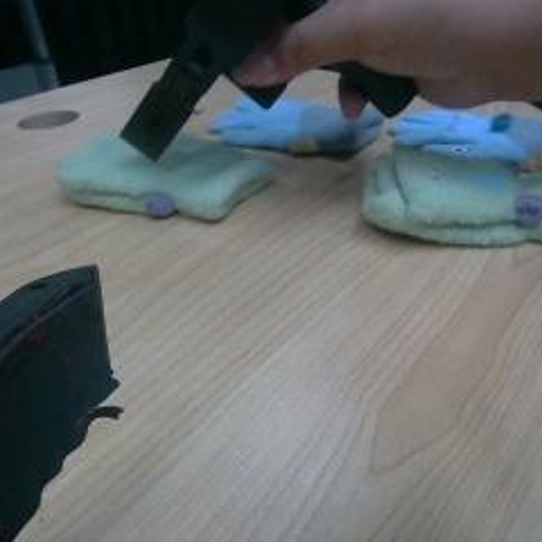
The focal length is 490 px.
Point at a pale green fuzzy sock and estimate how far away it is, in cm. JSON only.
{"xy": [204, 175], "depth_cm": 27.1}
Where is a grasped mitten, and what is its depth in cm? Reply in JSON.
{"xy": [301, 129], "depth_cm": 34.1}
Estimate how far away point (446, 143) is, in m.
0.321
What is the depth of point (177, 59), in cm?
21.7
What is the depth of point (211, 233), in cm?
25.4
